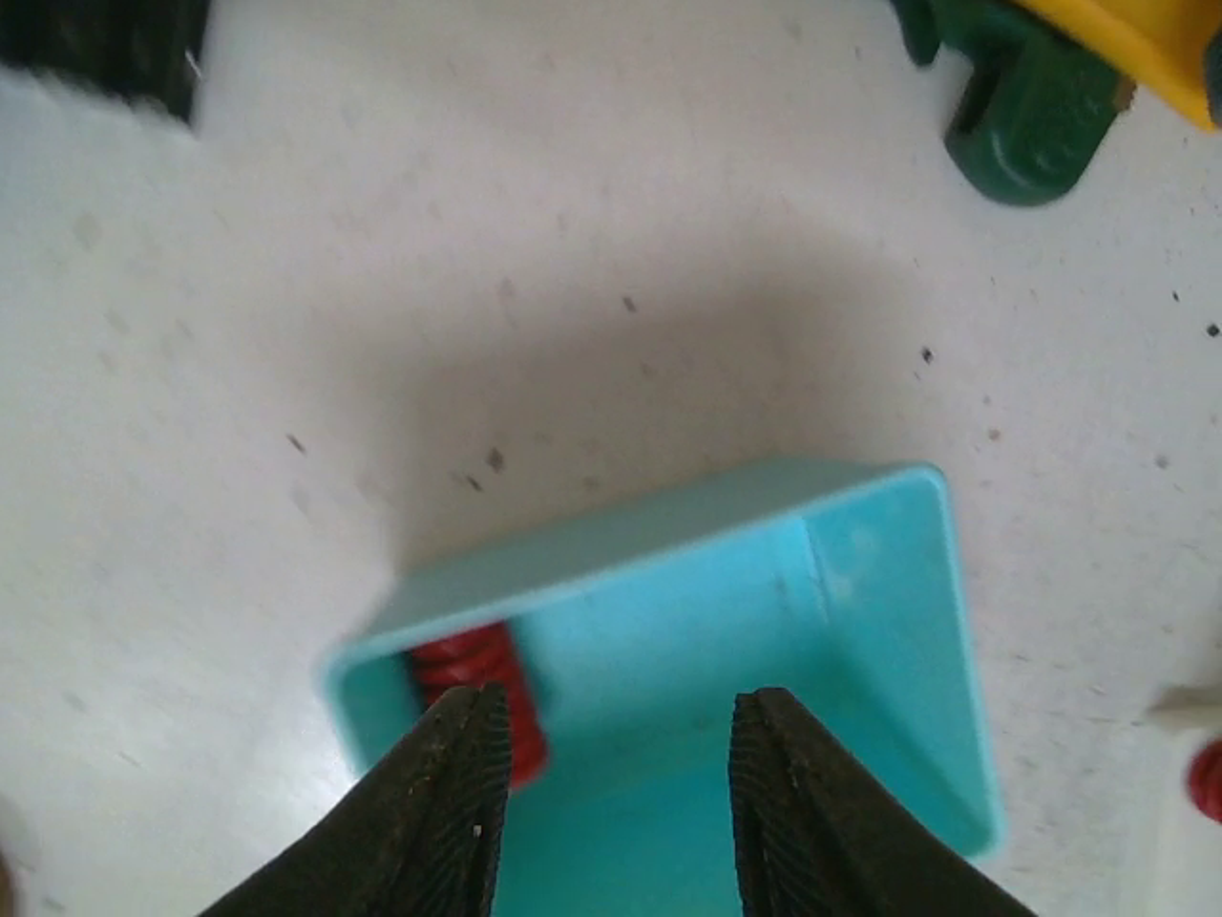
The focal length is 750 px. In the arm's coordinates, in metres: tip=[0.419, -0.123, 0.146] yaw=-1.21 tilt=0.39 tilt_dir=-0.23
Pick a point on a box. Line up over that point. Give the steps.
Box: pixel (860, 572)
Going straight down, the gripper lands at: (556, 573)
Error right in the picture ≈ 0.094 m
Error up in the picture ≈ -0.014 m
Picture right, in the arm's axes = (cos(yaw), sin(yaw)) = (cos(-1.21), sin(-1.21)) = (0.353, -0.936)
Picture up, in the arm's axes = (-sin(yaw), cos(yaw)) = (0.936, 0.353)
Move = error right × picture right + error up × picture up = 0.094 × (0.353, -0.936) + (-0.014) × (0.936, 0.353) = (0.020, -0.093) m
Target = tip + move = (0.419, -0.123) + (0.020, -0.093) = (0.439, -0.216) m
Distance to move = √(0.020² + (-0.093)²) = 0.095 m
Lined up to begin with (within 0.02 m)? 0.095 ≥ 0.02, so no
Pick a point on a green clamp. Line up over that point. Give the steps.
Green clamp: pixel (1020, 115)
Going straight down, the gripper lands at: (556, 573)
Error right in the picture ≈ 0.138 m
Error up in the picture ≈ 0.118 m
Picture right, in the arm's axes = (cos(yaw), sin(yaw)) = (cos(-1.21), sin(-1.21)) = (0.353, -0.936)
Picture up, in the arm's axes = (-sin(yaw), cos(yaw)) = (0.936, 0.353)
Move = error right × picture right + error up × picture up = 0.138 × (0.353, -0.936) + 0.118 × (0.936, 0.353) = (0.159, -0.088) m
Target = tip + move = (0.419, -0.123) + (0.159, -0.088) = (0.578, -0.211) m
Distance to move = √(0.159² + (-0.088)²) = 0.182 m
Lined up to begin with (within 0.02 m)? 0.182 ≥ 0.02, so no
